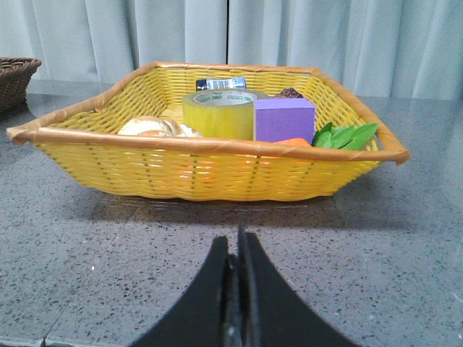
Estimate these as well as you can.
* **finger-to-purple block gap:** 256 millimeters
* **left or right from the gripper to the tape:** left
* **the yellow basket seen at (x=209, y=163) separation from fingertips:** 149 millimeters
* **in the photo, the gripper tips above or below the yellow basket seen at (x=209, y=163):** below
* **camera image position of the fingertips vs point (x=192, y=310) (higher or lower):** higher
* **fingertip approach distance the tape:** 303 millimeters
